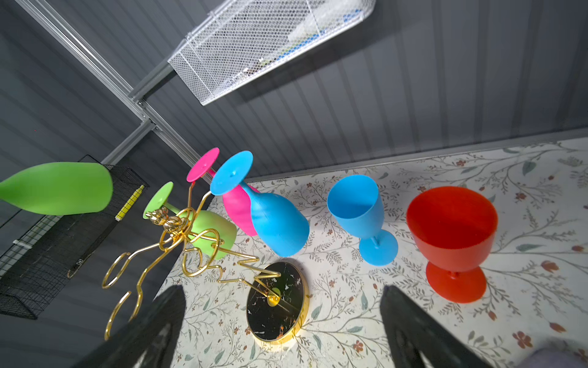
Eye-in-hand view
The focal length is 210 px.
Prompt: How far do I need to slide sideways to line up with the blue goblet at <354, 200> in cm? A rough figure will do. Say it as you would aloud.
Response: Right: fourteen centimetres.

Prompt: how far the red goblet at <452, 217> from gripper fingers
Measure in cm. A rough figure will do. Say it as you would aloud.
Response: Twenty-nine centimetres.

Prompt: Need the left-right offset of the rack at <252, 35> wrt the fingertips. Measure in cm. A rough figure will do. Say it as you would aloud.
Response: Left: five centimetres.

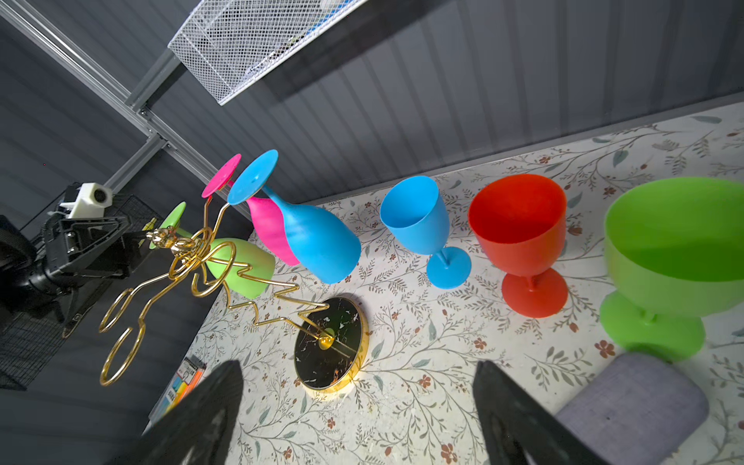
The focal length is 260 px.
Prompt: How far do I need to slide sideways to line up with the red goblet at <517, 210> in cm? A rough figure will do. Say it as you would aloud.
Response: Right: nineteen centimetres.

Prompt: how far the blue goblet at <448, 270> from gripper fingers
Measure in cm. A rough figure will do. Say it as you would aloud.
Response: Thirty-seven centimetres.

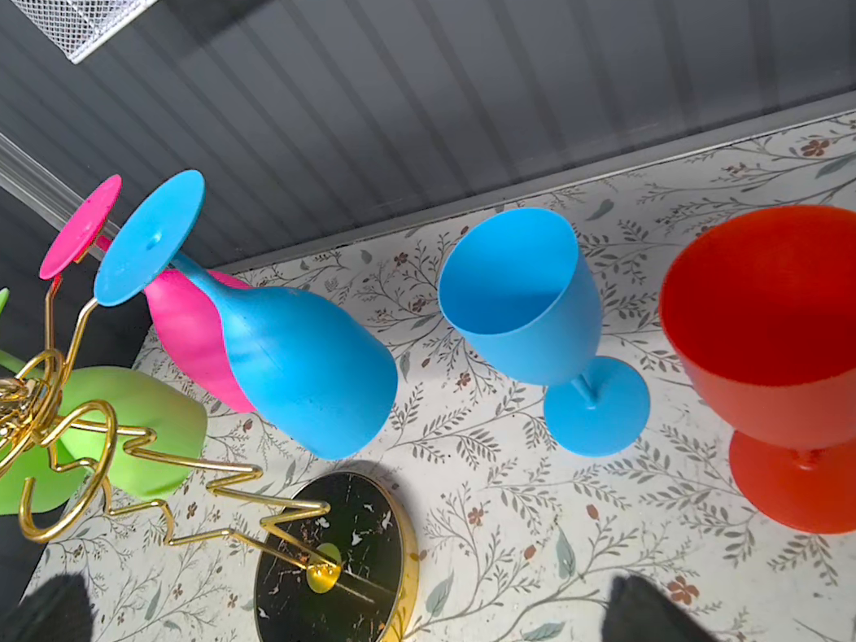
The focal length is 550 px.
Prompt: How far do I need to slide sideways to line up with the blue goblet at <515, 288> in cm? A rough figure will do. Say it as you would aloud.
Response: Right: eleven centimetres.

Prompt: how far the red goblet at <792, 298> from gripper fingers
Measure in cm. A rough figure will do. Say it as you would aloud.
Response: Twenty-seven centimetres.

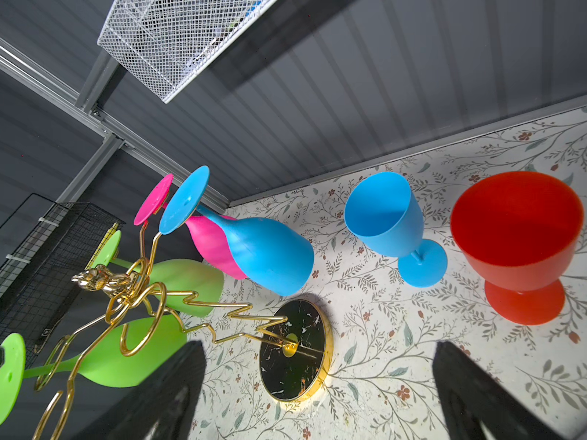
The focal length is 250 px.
Prompt: How far do I need to slide sideways to line up with the red goblet at <517, 217> in cm? A rough figure will do. Say it as you would aloud.
Response: Right: nineteen centimetres.

Prompt: how far the blue goblet at <382, 209> from gripper fingers
Measure in cm. A rough figure will do. Say it as you would aloud.
Response: Twenty-seven centimetres.

